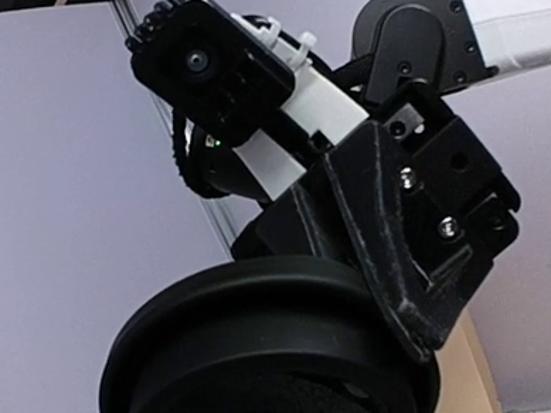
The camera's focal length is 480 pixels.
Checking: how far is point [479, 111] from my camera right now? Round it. About 57 centimetres.
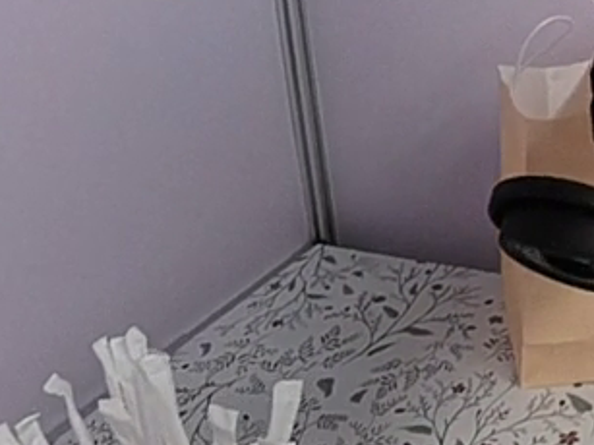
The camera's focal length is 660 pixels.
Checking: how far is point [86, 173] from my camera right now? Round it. About 67 centimetres.
